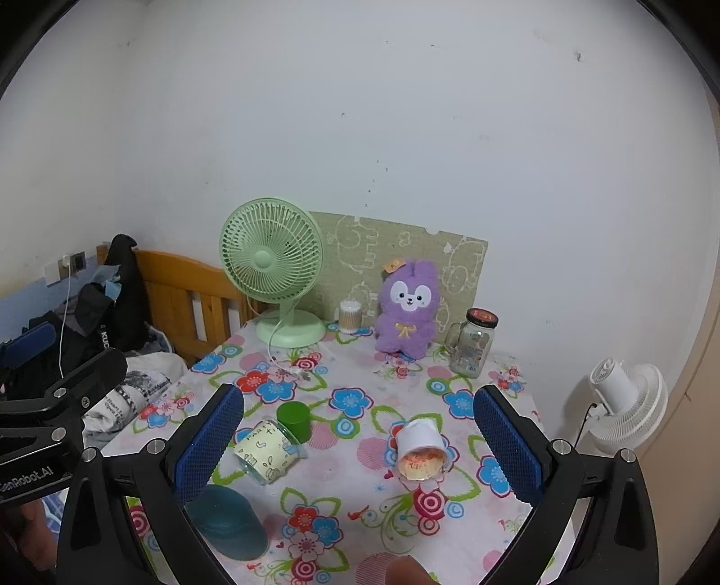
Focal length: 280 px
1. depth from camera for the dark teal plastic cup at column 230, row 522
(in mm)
The dark teal plastic cup at column 230, row 522 sits about 158mm away.
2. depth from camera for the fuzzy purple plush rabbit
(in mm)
The fuzzy purple plush rabbit sits about 596mm away.
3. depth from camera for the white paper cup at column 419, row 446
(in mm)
The white paper cup at column 419, row 446 sits about 312mm away.
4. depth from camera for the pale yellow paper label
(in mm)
The pale yellow paper label sits about 285mm away.
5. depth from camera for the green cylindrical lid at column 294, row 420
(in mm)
The green cylindrical lid at column 294, row 420 sits about 357mm away.
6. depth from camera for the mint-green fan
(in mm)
The mint-green fan sits about 497mm away.
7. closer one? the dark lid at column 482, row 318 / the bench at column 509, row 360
Going with the dark lid.
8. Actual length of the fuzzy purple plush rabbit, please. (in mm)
Approximately 221mm.
